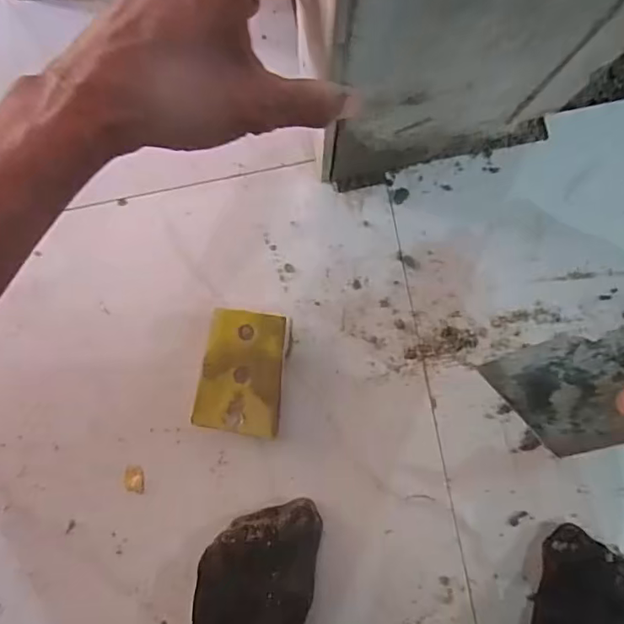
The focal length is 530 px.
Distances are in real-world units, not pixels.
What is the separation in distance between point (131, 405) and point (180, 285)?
11.9cm

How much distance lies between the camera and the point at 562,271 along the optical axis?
1.592 ft

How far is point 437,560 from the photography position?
0.481m

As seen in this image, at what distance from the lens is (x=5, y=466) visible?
1.601 feet

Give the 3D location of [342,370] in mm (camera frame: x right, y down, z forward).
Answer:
(28, 54, 485)

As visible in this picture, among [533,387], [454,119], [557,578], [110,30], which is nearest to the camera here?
[110,30]

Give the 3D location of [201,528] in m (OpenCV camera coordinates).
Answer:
(-0.102, 0.199, 0.488)

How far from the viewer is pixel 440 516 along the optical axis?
482 mm

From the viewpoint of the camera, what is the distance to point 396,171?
1.600 ft

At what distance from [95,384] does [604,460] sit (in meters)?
0.473

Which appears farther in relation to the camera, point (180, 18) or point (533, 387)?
point (533, 387)

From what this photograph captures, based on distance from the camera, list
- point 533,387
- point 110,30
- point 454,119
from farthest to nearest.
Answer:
point 454,119 > point 533,387 > point 110,30

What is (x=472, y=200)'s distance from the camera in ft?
1.595

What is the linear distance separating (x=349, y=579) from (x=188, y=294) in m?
0.298

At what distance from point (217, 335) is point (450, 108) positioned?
10.02 inches

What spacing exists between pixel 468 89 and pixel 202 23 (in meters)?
0.181

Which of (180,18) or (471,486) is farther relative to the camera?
(471,486)

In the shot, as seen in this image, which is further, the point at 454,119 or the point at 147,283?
the point at 147,283

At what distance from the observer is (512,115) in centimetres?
41.3

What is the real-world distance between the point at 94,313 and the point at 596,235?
1.534 ft

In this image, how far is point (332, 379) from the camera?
48.5 centimetres

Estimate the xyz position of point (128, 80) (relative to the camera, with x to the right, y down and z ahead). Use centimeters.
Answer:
(-8.3, -10.5, 24.0)

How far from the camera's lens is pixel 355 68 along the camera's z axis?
27.1cm
